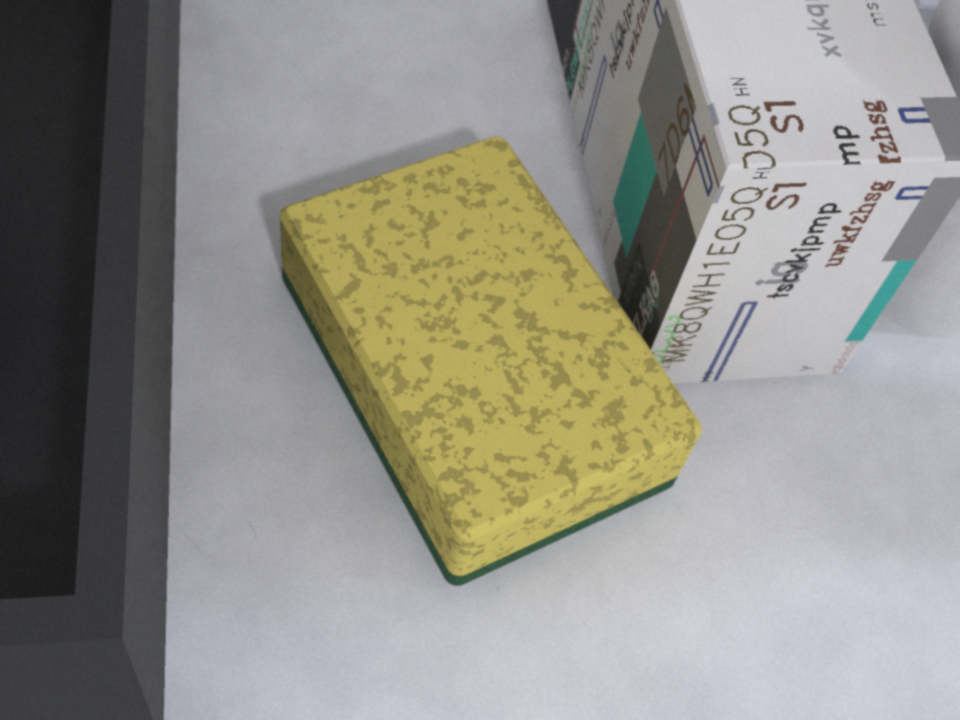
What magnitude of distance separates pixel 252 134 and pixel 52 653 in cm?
20.6

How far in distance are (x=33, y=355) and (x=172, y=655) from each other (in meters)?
0.09

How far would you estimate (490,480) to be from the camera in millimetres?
309

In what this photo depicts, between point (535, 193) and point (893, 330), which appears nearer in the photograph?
point (535, 193)

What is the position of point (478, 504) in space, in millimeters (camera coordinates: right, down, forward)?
(0, 35, 306)

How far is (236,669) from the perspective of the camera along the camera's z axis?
0.31 metres

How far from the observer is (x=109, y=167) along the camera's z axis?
293 mm

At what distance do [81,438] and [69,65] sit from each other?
0.14 metres

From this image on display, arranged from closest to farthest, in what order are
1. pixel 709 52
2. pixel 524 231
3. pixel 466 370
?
pixel 709 52, pixel 466 370, pixel 524 231

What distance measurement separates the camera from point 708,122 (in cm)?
29.5

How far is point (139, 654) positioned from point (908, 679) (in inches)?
7.66

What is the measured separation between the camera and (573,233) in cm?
39.4

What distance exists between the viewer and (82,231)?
14.58 inches

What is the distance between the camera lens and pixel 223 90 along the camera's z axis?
0.41 m

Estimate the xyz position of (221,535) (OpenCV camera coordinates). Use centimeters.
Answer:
(-6.7, 4.5, 32.9)

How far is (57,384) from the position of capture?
343mm

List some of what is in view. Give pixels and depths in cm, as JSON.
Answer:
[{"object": "sponge", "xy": [482, 356], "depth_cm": 32.8}]

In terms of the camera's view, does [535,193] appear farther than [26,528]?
Yes
